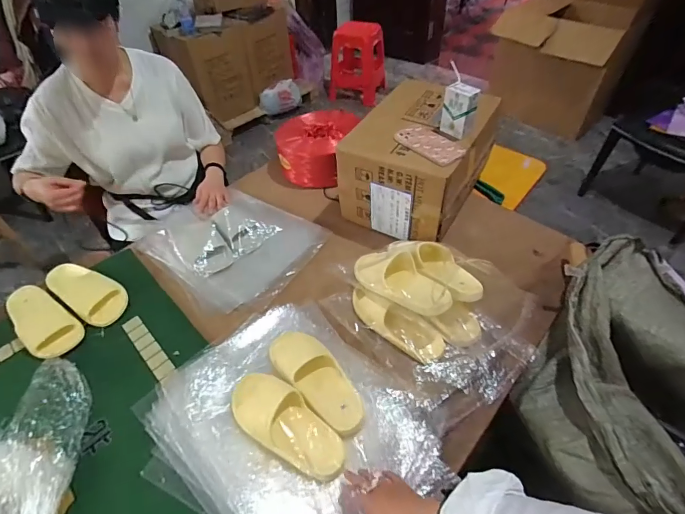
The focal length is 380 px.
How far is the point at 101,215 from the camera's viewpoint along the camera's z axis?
3.869 ft

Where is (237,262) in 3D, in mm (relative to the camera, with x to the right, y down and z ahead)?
(-255, 14, 930)

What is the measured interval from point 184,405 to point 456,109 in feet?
2.627

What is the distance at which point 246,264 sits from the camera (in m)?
0.930

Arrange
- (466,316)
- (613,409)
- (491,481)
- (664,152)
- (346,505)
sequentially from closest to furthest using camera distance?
1. (491,481)
2. (346,505)
3. (613,409)
4. (466,316)
5. (664,152)

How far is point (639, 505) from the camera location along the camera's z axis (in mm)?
579

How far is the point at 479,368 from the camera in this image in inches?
29.62

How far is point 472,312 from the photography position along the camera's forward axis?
0.789 meters

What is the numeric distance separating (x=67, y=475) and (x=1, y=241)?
153.4 centimetres

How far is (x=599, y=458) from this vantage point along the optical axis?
64.4 cm

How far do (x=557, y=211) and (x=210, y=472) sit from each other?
6.085 ft

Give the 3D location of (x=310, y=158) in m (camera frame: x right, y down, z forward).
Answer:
(-0.093, -0.290, 1.128)

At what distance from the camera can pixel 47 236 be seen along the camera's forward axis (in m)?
1.833

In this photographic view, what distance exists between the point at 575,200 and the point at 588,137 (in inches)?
14.79

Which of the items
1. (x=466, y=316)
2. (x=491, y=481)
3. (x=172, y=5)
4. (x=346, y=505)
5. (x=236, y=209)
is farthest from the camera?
(x=172, y=5)

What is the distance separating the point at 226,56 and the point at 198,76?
183mm

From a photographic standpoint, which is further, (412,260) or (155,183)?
(155,183)

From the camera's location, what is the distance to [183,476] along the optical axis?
647mm

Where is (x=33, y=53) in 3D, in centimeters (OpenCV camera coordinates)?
(-134.0, -88.0, 165.9)

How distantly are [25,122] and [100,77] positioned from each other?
0.758 feet

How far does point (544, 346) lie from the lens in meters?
0.809

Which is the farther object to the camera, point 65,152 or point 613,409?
point 65,152

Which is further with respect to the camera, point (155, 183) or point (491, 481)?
point (155, 183)
